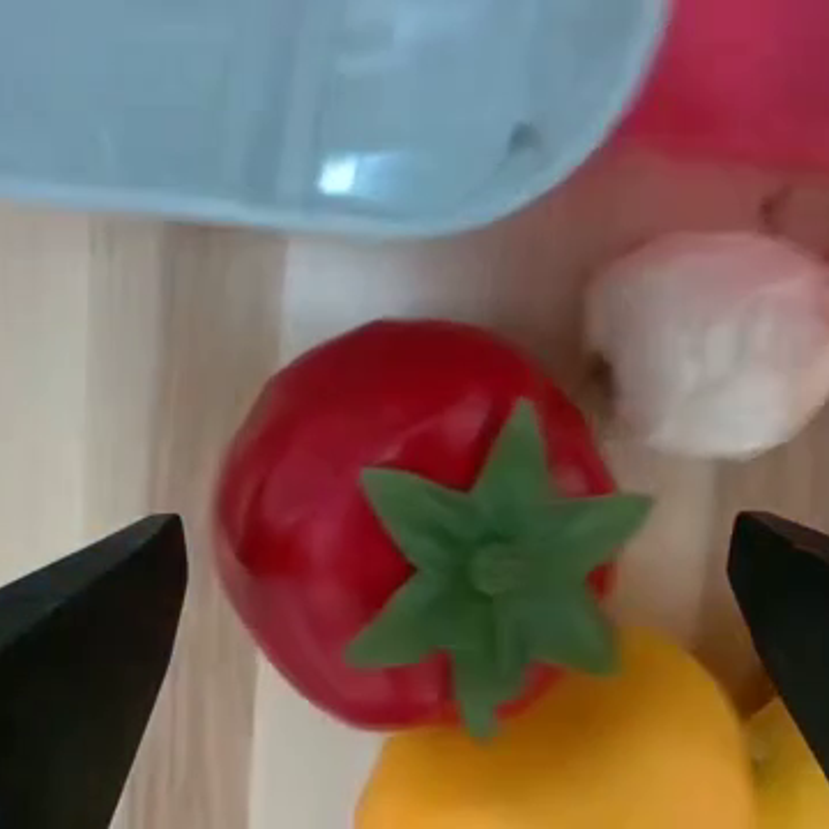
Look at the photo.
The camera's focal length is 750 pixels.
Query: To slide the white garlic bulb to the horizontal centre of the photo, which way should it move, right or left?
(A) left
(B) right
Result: (A)
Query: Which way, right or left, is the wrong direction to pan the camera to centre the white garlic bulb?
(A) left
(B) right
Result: (A)
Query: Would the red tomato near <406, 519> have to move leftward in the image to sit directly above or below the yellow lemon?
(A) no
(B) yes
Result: (A)
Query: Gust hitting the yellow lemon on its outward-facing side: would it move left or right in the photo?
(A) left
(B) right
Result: (A)
